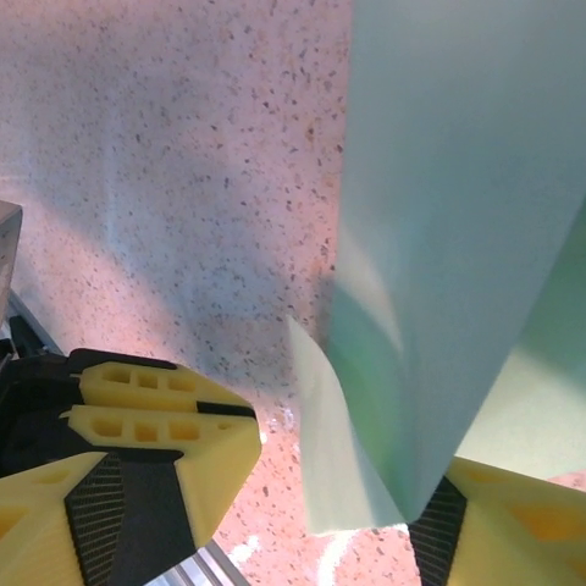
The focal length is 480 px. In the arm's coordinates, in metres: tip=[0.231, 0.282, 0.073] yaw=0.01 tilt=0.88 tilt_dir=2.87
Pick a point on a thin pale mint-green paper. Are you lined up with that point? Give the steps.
Thin pale mint-green paper: at (486, 106)
Spot straight below the gripper: (431, 385)
Error right in the image ~ 0.008 m
Error up in the image ~ 0.072 m
Image right, in the arm's axes = (cos(yaw), sin(yaw)) = (cos(0.01), sin(0.01)) = (1.000, 0.010)
Image up, in the arm's axes = (-sin(yaw), cos(yaw)) = (-0.010, 1.000)
Move = error right * image right + error up * image up = 0.008 * (1.000, 0.010) + 0.072 * (-0.010, 1.000) = (0.007, 0.072) m
Goal = tip + move = (0.231, 0.282) + (0.007, 0.072) = (0.238, 0.354) m
Distance to move = sqrt(0.007**2 + 0.072**2) = 0.072 m
Lined up (within 0.02 m)? 0.072 >= 0.02, so no
